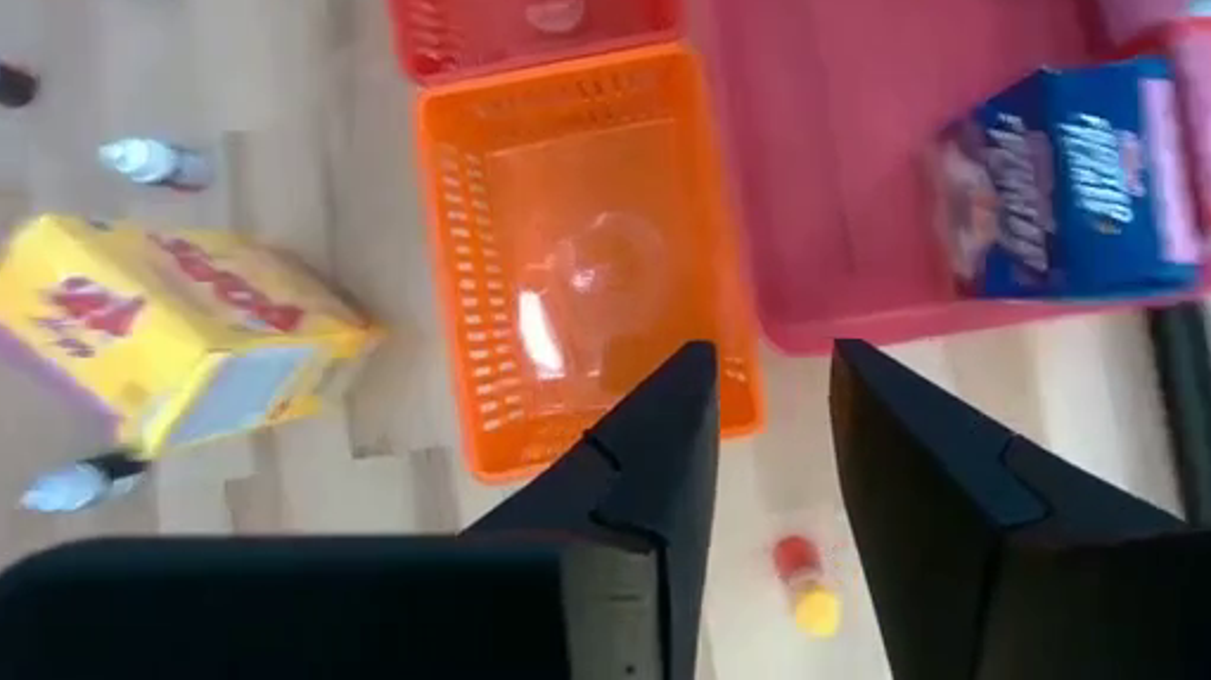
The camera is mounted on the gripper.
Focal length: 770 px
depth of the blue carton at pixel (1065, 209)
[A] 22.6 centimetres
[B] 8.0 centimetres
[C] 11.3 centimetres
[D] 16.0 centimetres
[A] 22.6 centimetres

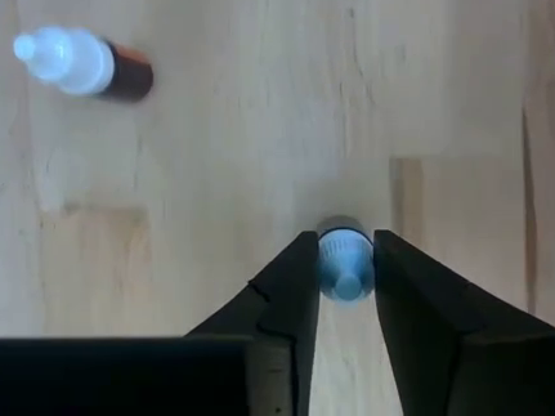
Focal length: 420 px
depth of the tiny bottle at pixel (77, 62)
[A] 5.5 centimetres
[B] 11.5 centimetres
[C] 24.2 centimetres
[B] 11.5 centimetres

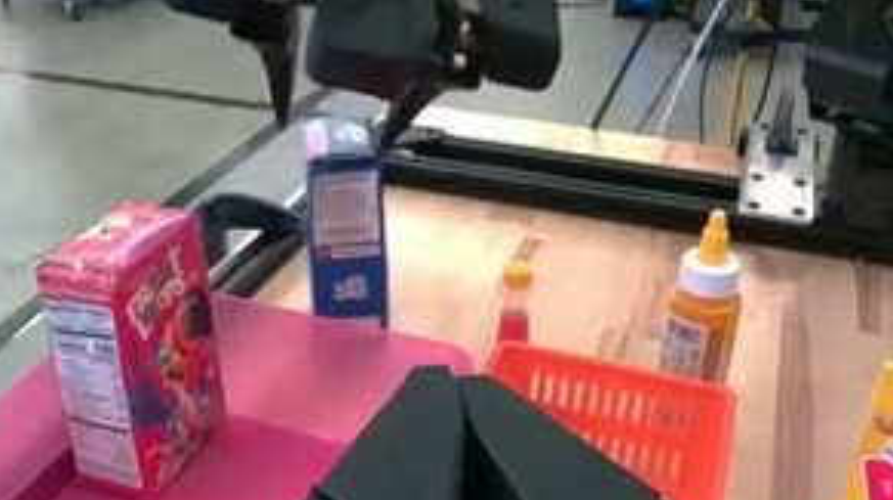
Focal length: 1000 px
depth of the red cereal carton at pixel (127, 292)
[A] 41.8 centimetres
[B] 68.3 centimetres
[A] 41.8 centimetres

